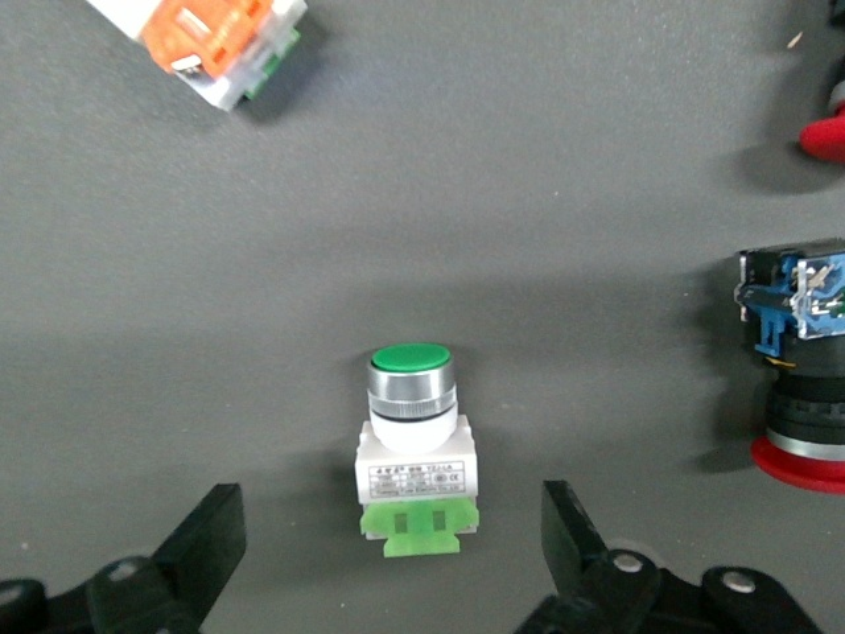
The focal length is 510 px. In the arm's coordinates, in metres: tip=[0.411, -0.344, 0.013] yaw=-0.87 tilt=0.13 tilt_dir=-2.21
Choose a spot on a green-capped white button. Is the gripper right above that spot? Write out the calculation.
Green-capped white button: at (412, 451)
Spot straight below the gripper: (394, 516)
Offset right in the image ≈ 0.007 m
Offset up in the image ≈ 0.025 m
Image right, in the arm's axes = (cos(yaw), sin(yaw)) = (cos(-0.87), sin(-0.87)) = (0.645, -0.764)
Image up, in the arm's axes = (-sin(yaw), cos(yaw)) = (0.764, 0.645)
Move = offset right × image right + offset up × image up = 0.007 × (0.645, -0.764) + 0.025 × (0.764, 0.645) = (0.024, 0.011) m
Goal = tip + move = (0.411, -0.344) + (0.024, 0.011) = (0.435, -0.333) m
Length of the move = √(0.024² + 0.011²) = 0.026 m
Lined up (within 0.02 m)? 0.026 ≥ 0.02, so no
